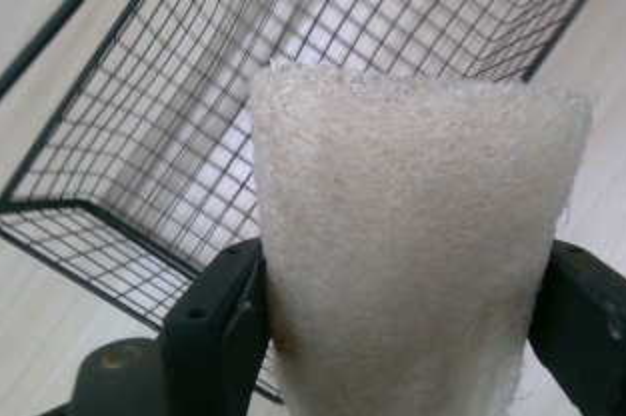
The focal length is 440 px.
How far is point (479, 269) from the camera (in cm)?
7.2
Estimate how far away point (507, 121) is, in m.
0.06
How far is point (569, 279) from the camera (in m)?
0.08
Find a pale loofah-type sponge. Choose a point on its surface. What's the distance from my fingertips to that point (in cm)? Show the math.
Where the fingertips would meet: at (395, 269), depth ≈ 11.4 cm
Pale loofah-type sponge: at (405, 261), depth ≈ 6.9 cm
Forward = object depth - fingertip depth = 6.9 - 11.4 = -4.5 cm
Right of the fingertips ≈ -0.2 cm
Down from the fingertips ≈ -0.4 cm
Straight-line distance = sqrt(forward^2 + right^2 + down^2) = sqrt((-4.5)^2 + (-0.2)^2 + (-0.4)^2) = 4.5 cm
